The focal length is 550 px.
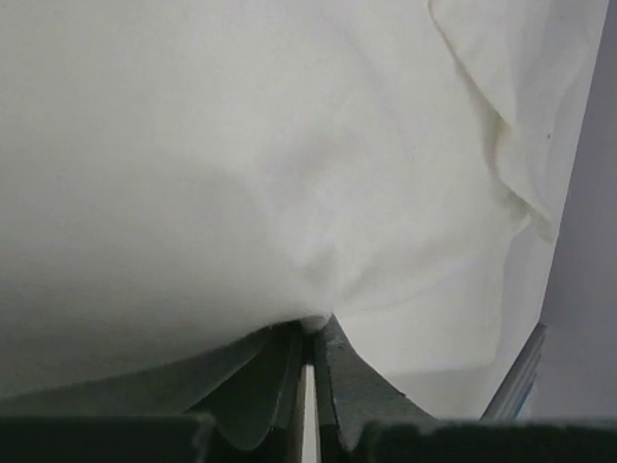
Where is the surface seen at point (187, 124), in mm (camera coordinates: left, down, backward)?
(21, -19, -96)

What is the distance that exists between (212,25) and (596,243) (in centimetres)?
56.3

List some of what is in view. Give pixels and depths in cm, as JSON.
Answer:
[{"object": "white t-shirt", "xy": [144, 124], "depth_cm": 8.8}]

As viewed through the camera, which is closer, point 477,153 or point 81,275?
point 81,275

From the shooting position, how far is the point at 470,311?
0.274m

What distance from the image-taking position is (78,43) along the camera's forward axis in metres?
0.076

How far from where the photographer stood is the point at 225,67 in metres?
0.100

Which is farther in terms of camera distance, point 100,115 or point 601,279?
point 601,279

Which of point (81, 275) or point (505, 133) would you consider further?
point (505, 133)

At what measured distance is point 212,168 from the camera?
103mm

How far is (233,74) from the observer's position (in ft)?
0.334

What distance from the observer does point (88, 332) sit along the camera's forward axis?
90mm

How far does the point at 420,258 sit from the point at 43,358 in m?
0.144

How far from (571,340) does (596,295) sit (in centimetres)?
6.3

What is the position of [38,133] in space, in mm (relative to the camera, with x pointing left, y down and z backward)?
(37, -13, -75)

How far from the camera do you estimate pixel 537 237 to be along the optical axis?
1.338ft

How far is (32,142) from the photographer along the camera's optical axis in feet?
0.244

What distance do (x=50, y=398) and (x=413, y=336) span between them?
0.511 feet
